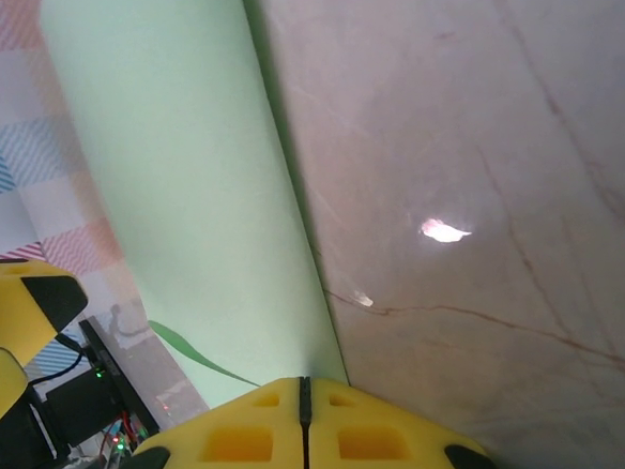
### Tell me the distance between the camera and the point at <416, 361>. Report lengths in inches. Number only.
2.6

### Say the depth of the point at <410, 357>. Report lengths in inches. Number only.
2.7

### Compare the depth of the point at <273, 33> and the point at <576, 108>. Which is farther?
point at <273, 33>

### If you stretched a string from the point at <416, 361> straight to the point at <207, 299>, how long would it be in inches? Number only.
2.6

### how far away is the point at <207, 299> from the camera in this shot
Report lengths in inches. Number only.
4.5

